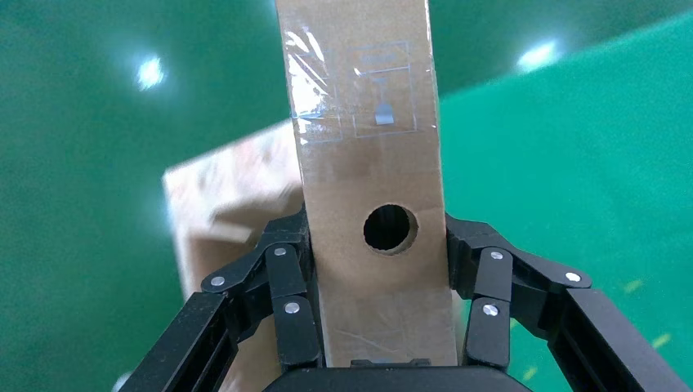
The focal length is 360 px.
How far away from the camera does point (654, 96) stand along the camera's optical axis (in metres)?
0.545

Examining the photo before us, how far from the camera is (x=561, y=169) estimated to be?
556 mm

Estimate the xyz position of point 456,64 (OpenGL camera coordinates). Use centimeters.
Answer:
(18.4, 23.0, -59.7)

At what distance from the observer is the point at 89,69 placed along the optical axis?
70.7 cm

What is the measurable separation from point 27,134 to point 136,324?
452mm

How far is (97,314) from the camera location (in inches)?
25.77

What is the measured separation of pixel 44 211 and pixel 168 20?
0.446 meters

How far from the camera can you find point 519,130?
57.2 cm

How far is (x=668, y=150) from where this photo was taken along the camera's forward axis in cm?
53.4

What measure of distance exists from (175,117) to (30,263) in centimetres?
40.4

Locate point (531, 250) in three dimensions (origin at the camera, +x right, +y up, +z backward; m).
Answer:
(0.287, -0.078, -0.551)

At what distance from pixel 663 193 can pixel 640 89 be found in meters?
0.166

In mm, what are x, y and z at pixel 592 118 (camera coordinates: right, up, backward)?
(386, 129, -556)

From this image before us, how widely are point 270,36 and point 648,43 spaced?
62.5 centimetres

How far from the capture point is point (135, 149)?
2.213 ft

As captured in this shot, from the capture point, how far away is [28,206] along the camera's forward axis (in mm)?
698

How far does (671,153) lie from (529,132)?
0.203 meters

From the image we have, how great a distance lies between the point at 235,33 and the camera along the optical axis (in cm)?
66.5
